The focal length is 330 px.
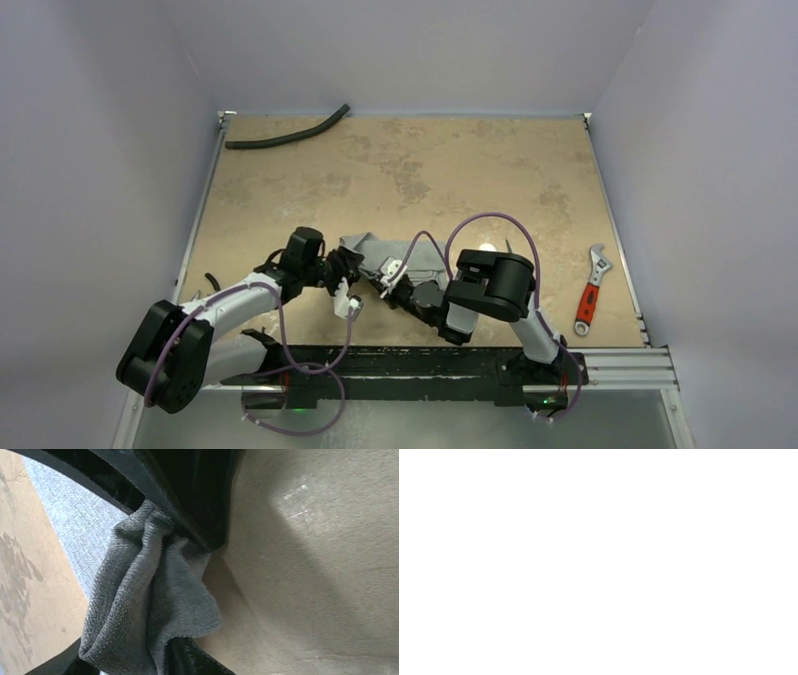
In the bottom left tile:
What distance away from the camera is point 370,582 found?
0.405ft

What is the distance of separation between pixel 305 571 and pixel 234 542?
3.4 centimetres

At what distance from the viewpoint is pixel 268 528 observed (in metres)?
0.142

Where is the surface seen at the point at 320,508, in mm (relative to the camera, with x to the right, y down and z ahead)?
(43, -19, 128)

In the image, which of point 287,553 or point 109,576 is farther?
point 287,553

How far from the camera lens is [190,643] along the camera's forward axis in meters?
0.122

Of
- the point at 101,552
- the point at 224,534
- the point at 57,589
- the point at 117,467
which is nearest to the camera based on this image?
the point at 117,467

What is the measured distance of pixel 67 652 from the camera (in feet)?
0.347

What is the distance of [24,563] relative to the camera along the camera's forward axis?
1.076 ft

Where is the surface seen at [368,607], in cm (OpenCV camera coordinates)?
(5.9, 1.6, 12.6)

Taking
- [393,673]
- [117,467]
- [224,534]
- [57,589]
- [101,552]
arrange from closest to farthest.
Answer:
[117,467], [393,673], [224,534], [101,552], [57,589]

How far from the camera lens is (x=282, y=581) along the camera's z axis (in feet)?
0.473

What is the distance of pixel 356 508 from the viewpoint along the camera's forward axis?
12.1 centimetres

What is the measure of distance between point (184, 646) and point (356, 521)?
7.3 centimetres

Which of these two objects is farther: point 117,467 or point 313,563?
point 313,563

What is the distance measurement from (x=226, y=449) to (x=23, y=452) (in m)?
0.074

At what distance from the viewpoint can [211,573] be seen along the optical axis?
0.551ft

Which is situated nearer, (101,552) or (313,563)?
(313,563)

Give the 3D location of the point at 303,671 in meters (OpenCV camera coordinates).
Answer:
(0.044, 0.048, 0.149)

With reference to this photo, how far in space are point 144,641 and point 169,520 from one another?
48mm

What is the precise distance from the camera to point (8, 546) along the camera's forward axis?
0.345 meters

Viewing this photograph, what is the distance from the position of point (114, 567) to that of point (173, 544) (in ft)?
0.089

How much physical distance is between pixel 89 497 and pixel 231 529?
9.3 cm
